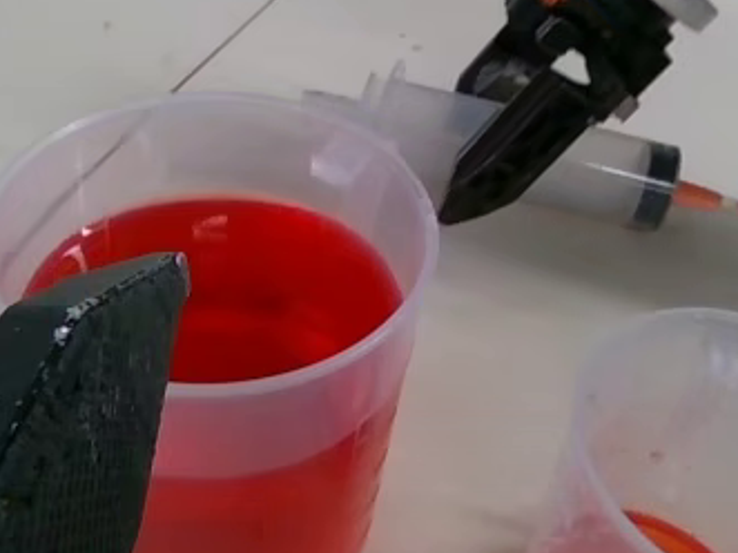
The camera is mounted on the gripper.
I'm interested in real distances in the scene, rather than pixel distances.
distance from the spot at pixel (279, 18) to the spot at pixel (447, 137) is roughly 16.3 cm
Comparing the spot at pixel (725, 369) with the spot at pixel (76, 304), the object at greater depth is the spot at pixel (725, 369).
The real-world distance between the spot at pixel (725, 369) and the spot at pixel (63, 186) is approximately 15.4 cm.
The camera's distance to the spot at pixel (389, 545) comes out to 23.3 cm.
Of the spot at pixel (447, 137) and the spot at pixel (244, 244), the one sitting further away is the spot at pixel (447, 137).
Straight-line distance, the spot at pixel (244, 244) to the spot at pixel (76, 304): 14.2 cm.
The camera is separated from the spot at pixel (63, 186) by 19.4 cm.
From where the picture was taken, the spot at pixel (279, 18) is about 43.2 cm away.
